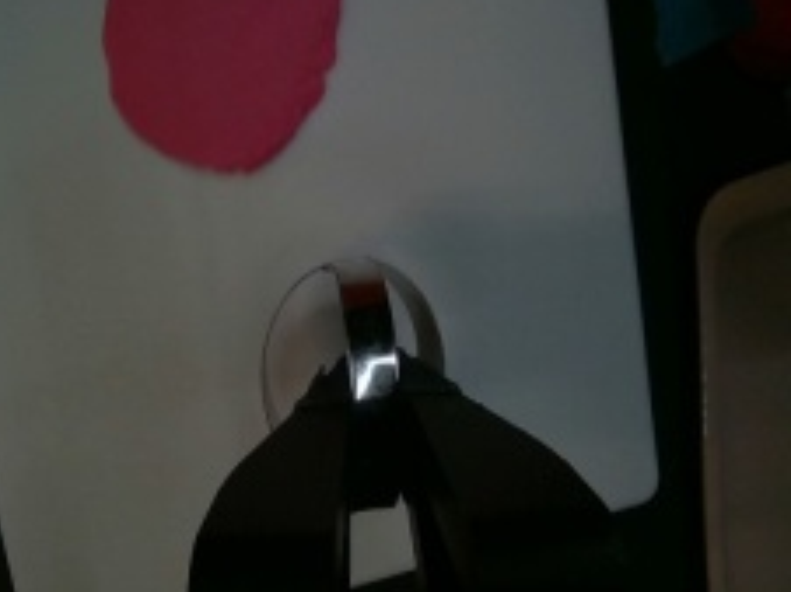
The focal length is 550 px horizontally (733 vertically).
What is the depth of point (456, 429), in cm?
9.8
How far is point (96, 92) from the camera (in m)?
0.211
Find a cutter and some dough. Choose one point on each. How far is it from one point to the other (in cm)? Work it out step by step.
Cutter: at (362, 341), depth ≈ 11.0 cm
Dough: at (229, 12), depth ≈ 20.8 cm
Offset in the image plane ≈ 10.3 cm
Depth offset = 20.8 - 11.0 = 9.8 cm
Straight-line distance = √(offset in the image plane² + depth offset²) = √(10.3² + 9.8²) = 14.2 cm
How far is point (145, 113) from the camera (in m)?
0.212
